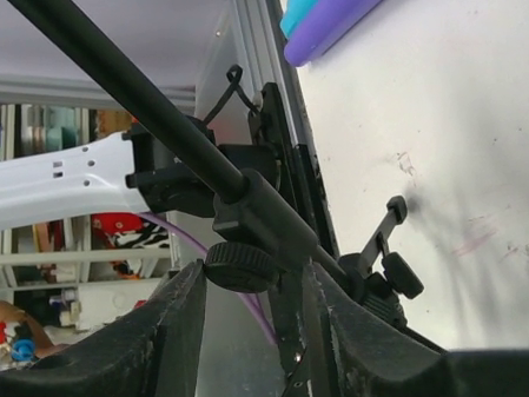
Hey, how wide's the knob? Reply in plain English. It's about 2.2 centimetres across.
